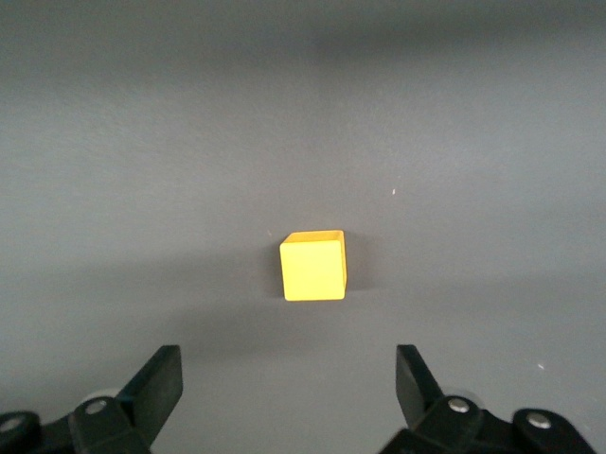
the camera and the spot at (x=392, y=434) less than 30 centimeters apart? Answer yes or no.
No
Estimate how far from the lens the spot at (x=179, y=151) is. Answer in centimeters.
In this image, the depth of the spot at (x=179, y=151) is roughly 34 centimeters.
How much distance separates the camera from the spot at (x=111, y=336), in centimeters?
From the viewpoint of this photo, the spot at (x=111, y=336) is 36 centimeters away.
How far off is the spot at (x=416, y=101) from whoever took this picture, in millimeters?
The z-distance from the camera to the spot at (x=416, y=101) is 327 millimeters.
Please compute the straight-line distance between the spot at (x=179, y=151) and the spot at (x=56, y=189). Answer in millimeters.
distance from the spot at (x=179, y=151) to the spot at (x=56, y=189) is roughly 124 millimeters
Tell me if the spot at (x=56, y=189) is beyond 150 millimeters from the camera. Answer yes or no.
Yes
